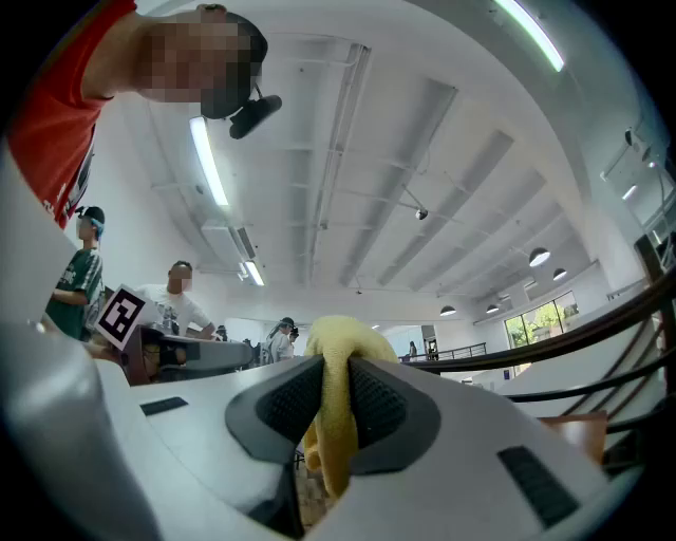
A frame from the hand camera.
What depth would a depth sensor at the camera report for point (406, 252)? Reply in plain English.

Roughly 402 centimeters from the viewpoint.

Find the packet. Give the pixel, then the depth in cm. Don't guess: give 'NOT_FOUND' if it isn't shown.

NOT_FOUND

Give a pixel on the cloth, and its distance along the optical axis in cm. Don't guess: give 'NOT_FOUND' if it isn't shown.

(336, 407), 9 centimeters

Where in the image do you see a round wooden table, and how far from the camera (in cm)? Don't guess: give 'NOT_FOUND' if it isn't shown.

NOT_FOUND

